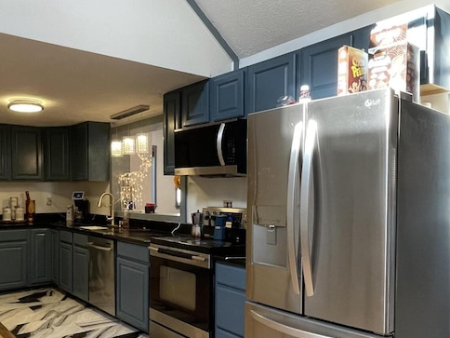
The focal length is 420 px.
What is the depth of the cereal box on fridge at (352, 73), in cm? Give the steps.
Opposite edges: (352, 46), (352, 93)
Real size ≈ 21.6 cm
Size in pixels = 93 − 46 = 47 px
Distance from the camera = focal length × real size ÷ size in pixels = 420 × 21.6 ÷ 47 = 193.0 cm
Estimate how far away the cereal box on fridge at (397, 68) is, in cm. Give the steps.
Opposite edges: (413, 45), (413, 100)
Real size ≈ 24.8 cm
Size in pixels = 100 − 45 = 55 px
Distance from the camera = focal length × real size ÷ size in pixels = 420 × 24.8 ÷ 55 = 189.4 cm
